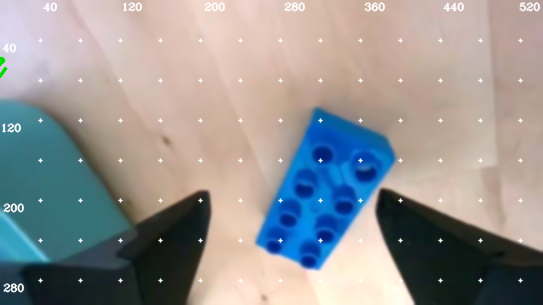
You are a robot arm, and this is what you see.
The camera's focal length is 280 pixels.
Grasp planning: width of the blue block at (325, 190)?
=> 0.034 m.
